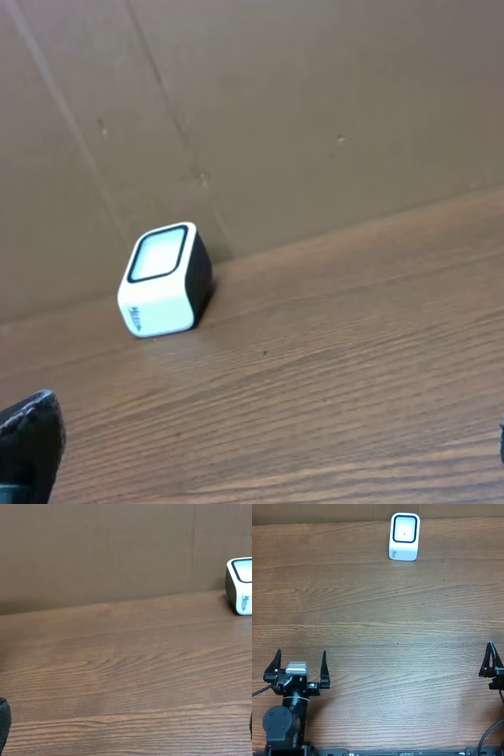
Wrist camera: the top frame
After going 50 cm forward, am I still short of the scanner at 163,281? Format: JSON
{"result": false}
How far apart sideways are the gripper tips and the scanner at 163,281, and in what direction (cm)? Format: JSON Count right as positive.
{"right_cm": -13.6}
